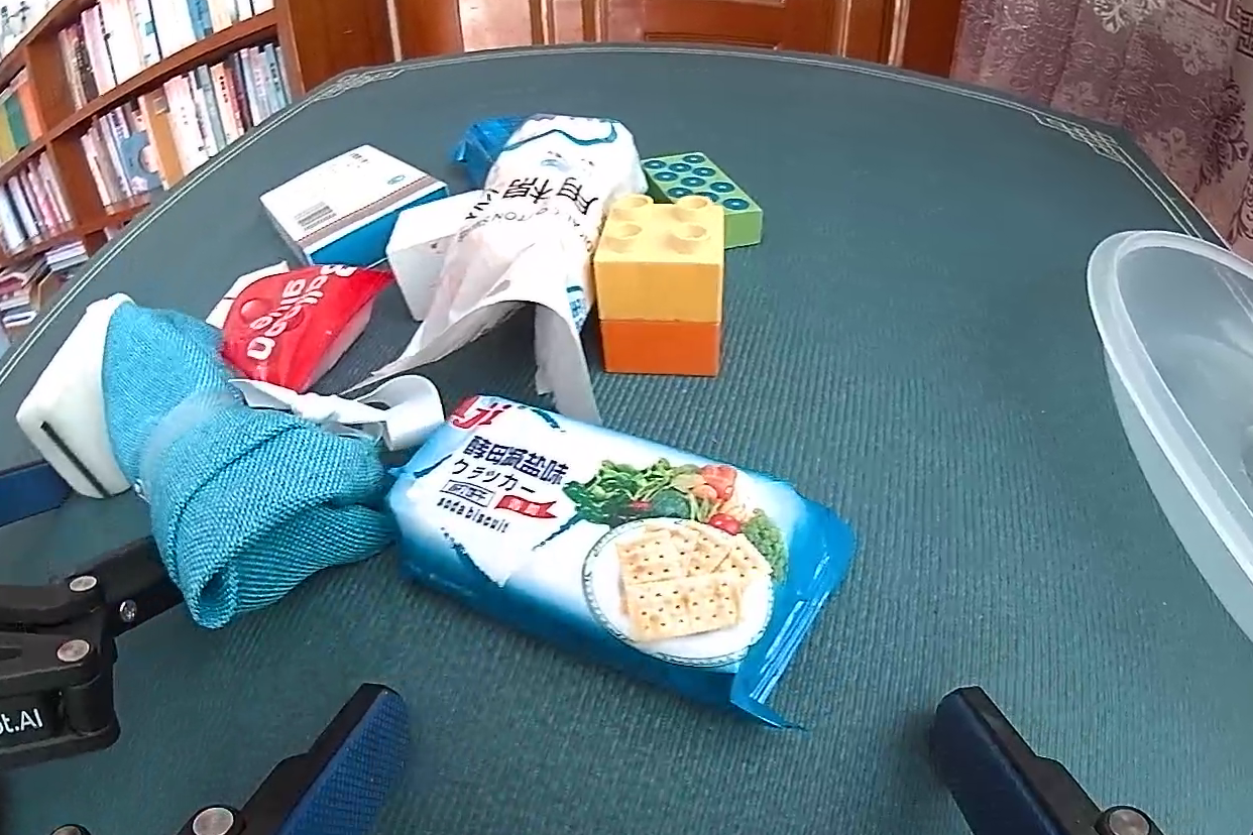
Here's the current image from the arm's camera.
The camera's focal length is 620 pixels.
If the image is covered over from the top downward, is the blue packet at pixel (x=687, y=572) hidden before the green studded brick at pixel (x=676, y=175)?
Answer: No.
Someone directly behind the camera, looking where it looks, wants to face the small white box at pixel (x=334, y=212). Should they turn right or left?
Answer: Left.
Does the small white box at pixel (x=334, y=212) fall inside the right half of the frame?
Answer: No.
